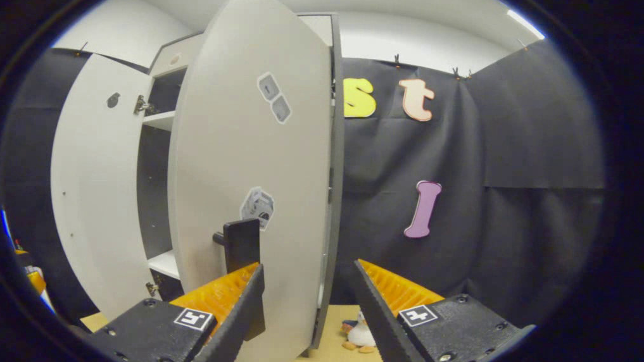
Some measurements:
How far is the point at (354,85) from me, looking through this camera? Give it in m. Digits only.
0.896
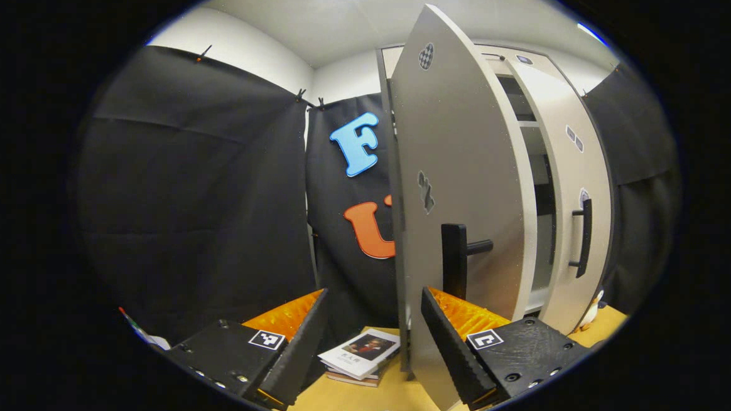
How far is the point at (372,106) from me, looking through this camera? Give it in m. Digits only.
0.927
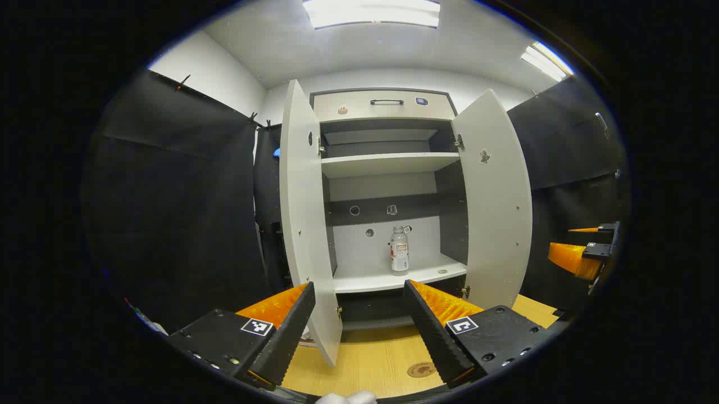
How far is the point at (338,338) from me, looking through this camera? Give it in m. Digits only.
0.388
